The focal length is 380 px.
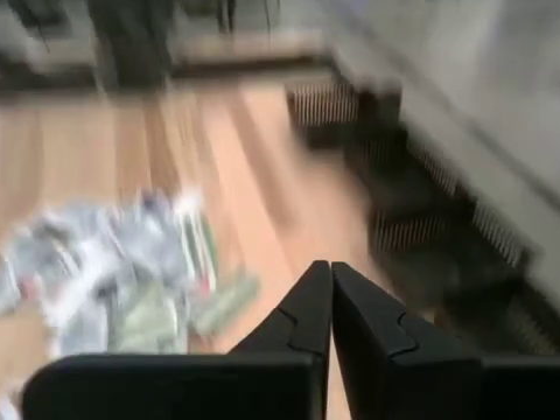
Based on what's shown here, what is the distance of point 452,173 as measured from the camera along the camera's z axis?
46.0 centimetres

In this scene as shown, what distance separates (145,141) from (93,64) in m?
0.215

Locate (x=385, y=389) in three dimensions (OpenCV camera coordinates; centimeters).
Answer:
(1.7, 2.9, 6.1)

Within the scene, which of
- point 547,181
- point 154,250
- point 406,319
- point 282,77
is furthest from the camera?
point 547,181

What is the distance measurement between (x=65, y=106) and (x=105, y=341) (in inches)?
16.36

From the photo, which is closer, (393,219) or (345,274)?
(345,274)

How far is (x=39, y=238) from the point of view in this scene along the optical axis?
41.2 cm

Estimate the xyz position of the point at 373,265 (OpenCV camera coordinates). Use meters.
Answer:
(0.106, 0.062, 0.422)

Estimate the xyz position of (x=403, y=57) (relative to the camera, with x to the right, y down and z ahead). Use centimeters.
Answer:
(91.9, -113.4, 278.4)

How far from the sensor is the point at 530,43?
3.156 meters

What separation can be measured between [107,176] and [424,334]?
497 mm

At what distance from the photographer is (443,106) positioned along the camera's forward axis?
232.4 cm

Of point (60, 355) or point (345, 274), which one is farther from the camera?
point (60, 355)

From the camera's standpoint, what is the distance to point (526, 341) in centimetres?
34.2

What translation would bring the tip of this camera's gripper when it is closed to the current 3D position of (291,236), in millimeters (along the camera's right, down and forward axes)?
(-1, 12, 337)

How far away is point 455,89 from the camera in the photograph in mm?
2499

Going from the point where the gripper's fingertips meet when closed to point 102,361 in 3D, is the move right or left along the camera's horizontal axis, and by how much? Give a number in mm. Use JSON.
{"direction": "left", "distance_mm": 32}

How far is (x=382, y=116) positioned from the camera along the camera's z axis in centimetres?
57.3

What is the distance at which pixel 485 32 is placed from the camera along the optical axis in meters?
3.294

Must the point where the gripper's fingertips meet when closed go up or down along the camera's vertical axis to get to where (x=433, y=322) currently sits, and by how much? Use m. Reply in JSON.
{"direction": "down", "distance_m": 0.090}

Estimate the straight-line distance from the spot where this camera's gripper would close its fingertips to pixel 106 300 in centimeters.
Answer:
31.2

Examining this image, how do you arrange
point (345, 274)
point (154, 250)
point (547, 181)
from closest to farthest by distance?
point (345, 274)
point (154, 250)
point (547, 181)

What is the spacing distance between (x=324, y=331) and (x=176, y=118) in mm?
576

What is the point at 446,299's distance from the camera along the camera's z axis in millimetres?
357

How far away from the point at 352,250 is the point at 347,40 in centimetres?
288.5

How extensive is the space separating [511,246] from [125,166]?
0.476 m

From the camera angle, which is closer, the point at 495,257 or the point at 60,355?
the point at 60,355
